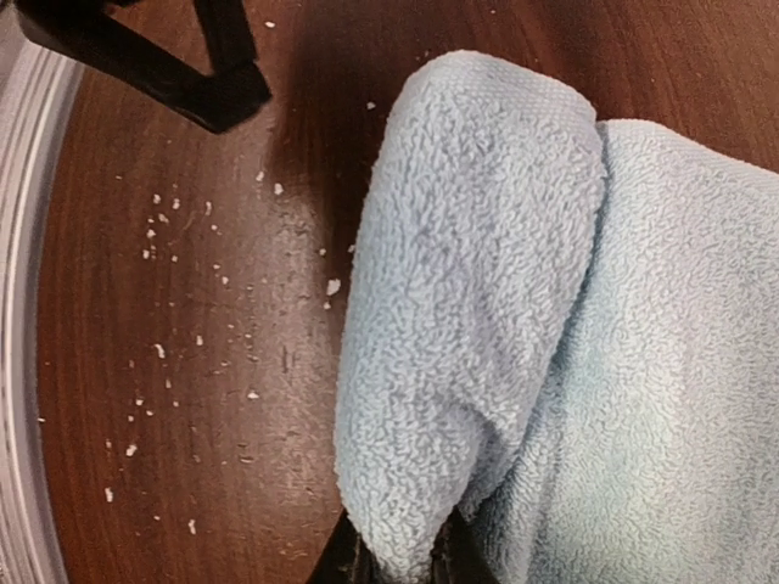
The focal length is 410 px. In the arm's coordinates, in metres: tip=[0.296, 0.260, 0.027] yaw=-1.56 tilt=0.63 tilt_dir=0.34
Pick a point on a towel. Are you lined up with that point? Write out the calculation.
Towel: at (558, 374)
Where the gripper would land if lowered vertically: (402, 510)
Gap right in the picture ≈ 0.037 m
Gap up in the picture ≈ 0.034 m
Picture right, in the arm's axes = (cos(yaw), sin(yaw)) = (cos(-1.56), sin(-1.56)) = (0.011, -1.000)
Picture up, in the arm's axes = (-sin(yaw), cos(yaw)) = (1.000, 0.011)
Move = gap right × picture right + gap up × picture up = 0.037 × (0.011, -1.000) + 0.034 × (1.000, 0.011) = (0.034, -0.037) m
Target = tip + move = (0.296, 0.260) + (0.034, -0.037) = (0.330, 0.223) m
Distance to move = √(0.034² + (-0.037)²) = 0.050 m
Lined up (within 0.02 m)? 0.050 ≥ 0.02, so no
